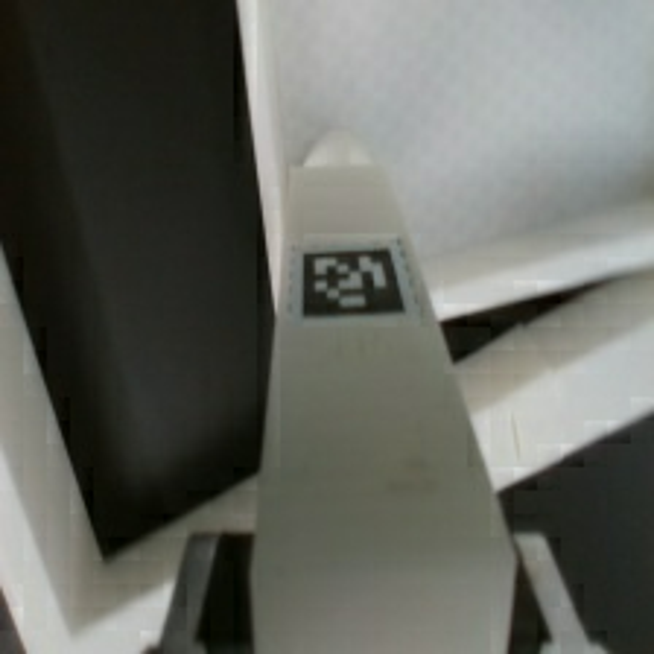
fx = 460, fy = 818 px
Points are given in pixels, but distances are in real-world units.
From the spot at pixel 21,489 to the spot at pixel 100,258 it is 6 cm.
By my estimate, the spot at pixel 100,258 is 20 cm from the camera.
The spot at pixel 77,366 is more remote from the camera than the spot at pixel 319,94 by 3 cm.
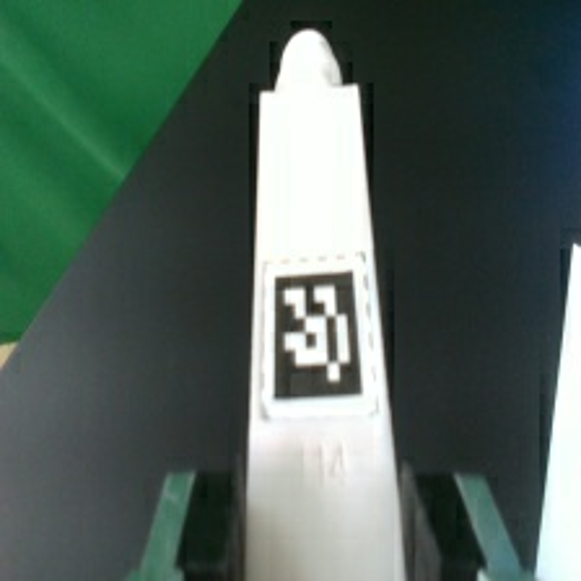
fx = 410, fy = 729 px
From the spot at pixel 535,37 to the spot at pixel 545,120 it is 5 cm.
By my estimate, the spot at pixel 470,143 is 25 cm from the camera.
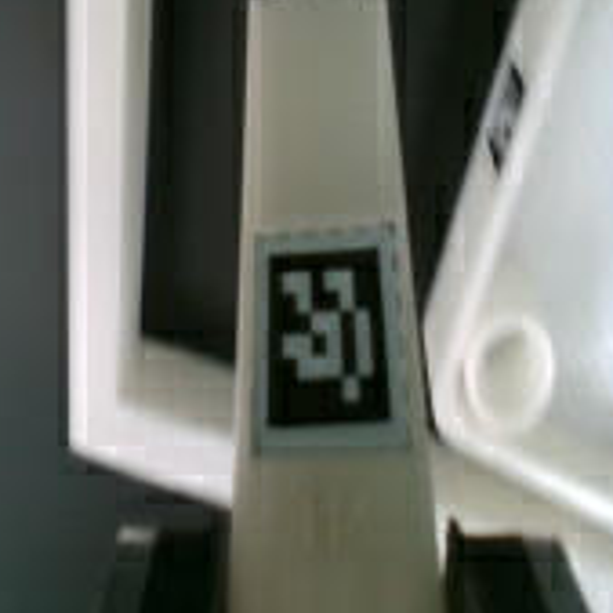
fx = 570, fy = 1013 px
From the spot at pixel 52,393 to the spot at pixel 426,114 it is 19 cm.
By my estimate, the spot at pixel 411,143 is 23 cm from the camera.
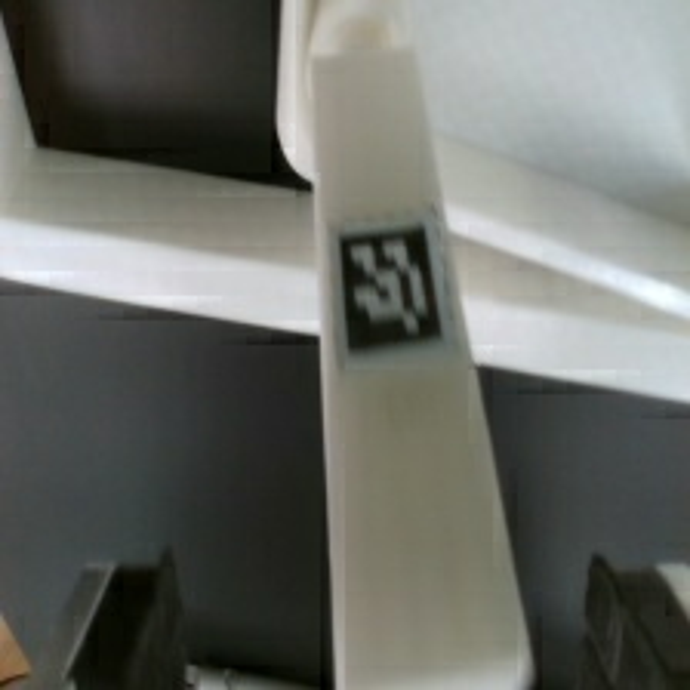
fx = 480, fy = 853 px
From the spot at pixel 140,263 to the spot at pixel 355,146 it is 12 cm.
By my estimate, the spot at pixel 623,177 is 19 cm from the camera.
